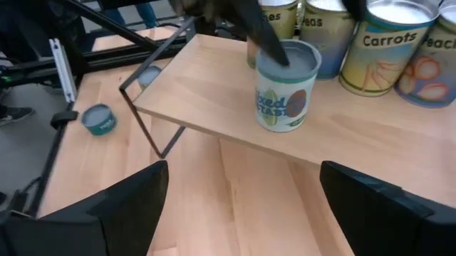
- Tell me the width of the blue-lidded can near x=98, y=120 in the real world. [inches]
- It's about 2.2 in across.
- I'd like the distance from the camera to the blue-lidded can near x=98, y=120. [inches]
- It's about 18.8 in away.
